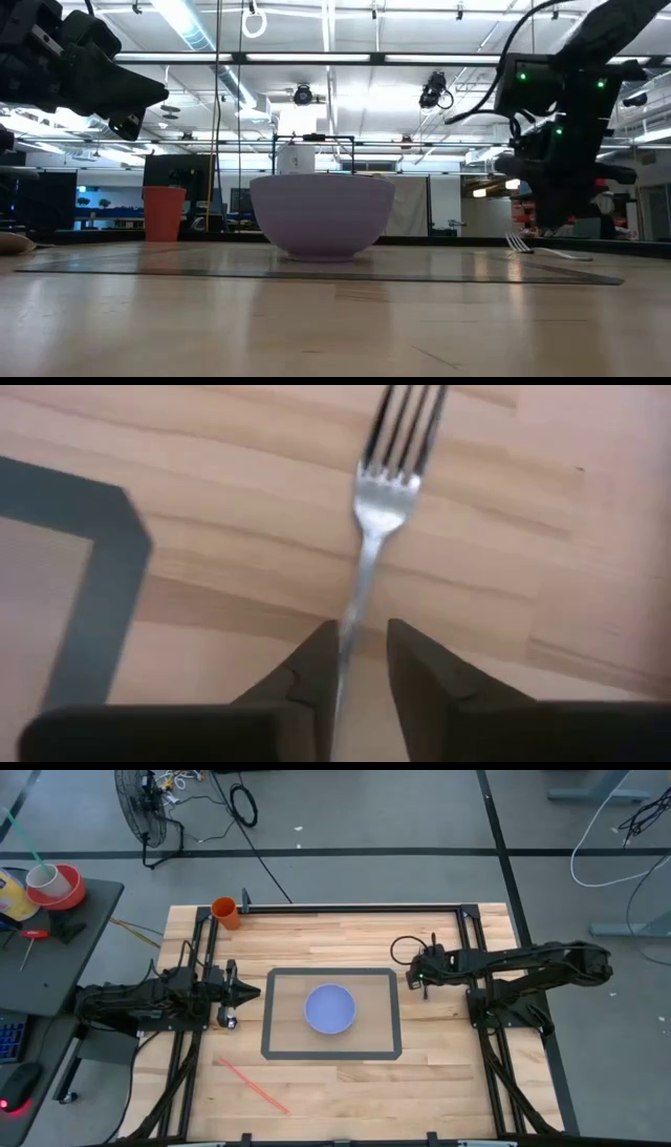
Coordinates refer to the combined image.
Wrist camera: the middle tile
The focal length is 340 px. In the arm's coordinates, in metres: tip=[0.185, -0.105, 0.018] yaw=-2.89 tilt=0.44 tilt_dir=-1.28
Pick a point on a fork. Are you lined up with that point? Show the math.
Fork: pixel (379, 511)
Spot straight below the gripper: (359, 626)
Gap right in the picture ≈ 0.009 m
Gap up in the picture ≈ 0.050 m
Picture right, in the arm's axes = (cos(yaw), sin(yaw)) = (cos(-2.89), sin(-2.89)) = (-0.969, -0.249)
Picture up, in the arm's axes = (-sin(yaw), cos(yaw)) = (0.249, -0.969)
Move = gap right · picture right + gap up · picture up = 0.009 · (-0.969, -0.249) + 0.050 · (0.249, -0.969) = (0.004, -0.051) m
Target = tip + move = (0.185, -0.105) + (0.004, -0.051) = (0.189, -0.156) m
Length of the move = √(0.004² + (-0.051)²) = 0.051 m
Lined up (within 0.02 m)? 0.051 ≥ 0.02, so no
